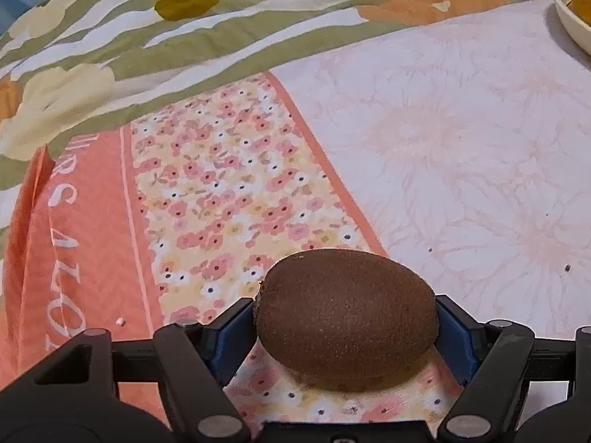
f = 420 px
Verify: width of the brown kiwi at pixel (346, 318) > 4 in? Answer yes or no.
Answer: no
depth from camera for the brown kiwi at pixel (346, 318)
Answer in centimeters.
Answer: 12.9 cm
